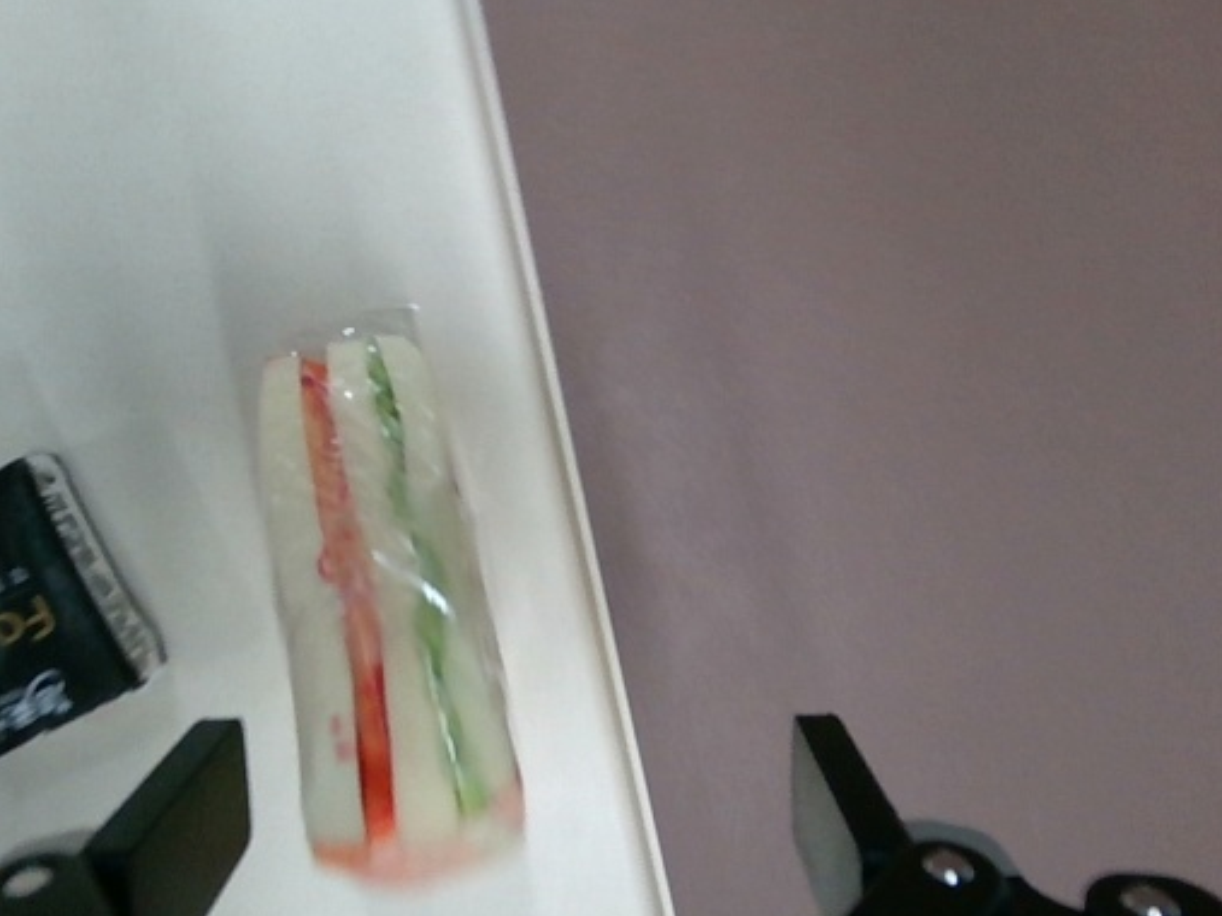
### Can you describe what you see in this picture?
A wrapped sandwich and part of a dark packet lie on a white surface beside a plain mauve-brown area, with black gripper fingers at the bottom of the view.

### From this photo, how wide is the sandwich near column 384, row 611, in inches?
Probably around 1.9 inches.

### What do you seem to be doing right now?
I seem to be reaching over some packaged items, perhaps to pick one up.

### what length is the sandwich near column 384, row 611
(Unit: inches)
Around 5.1 inches long.

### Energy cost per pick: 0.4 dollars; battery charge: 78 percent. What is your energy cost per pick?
My energy cost per pick is 0.4 dollars.

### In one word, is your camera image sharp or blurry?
Blurry

